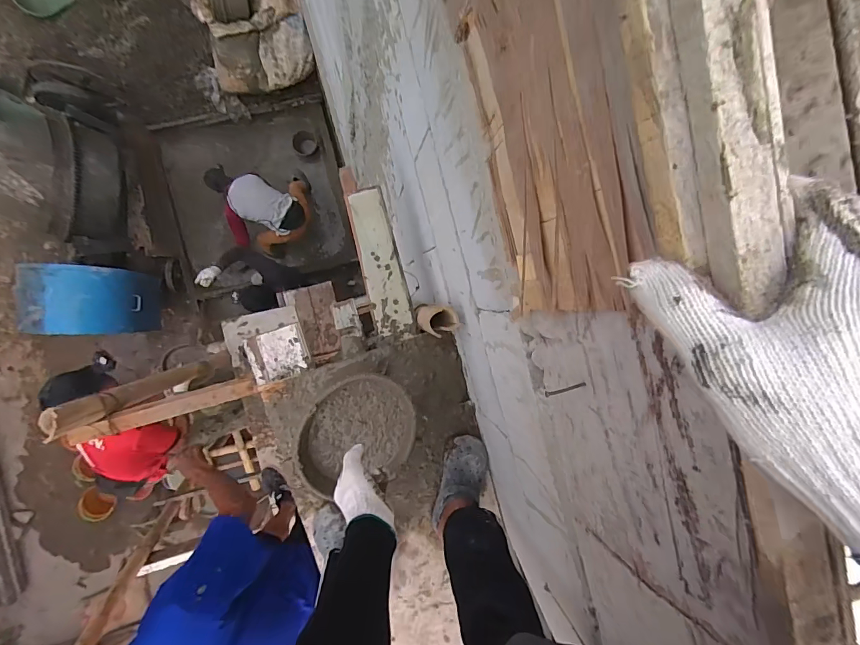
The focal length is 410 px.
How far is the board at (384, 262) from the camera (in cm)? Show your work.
Edges: (363, 190), (397, 336)
Physical span ≈ 36.6 cm
Span in the image = sqrt((397 - 363)^2 + (336 - 190)^2) = 150 px
Depth = focal length * physical span / span in the image = 410 * 36.6 / 150 = 100.0 cm
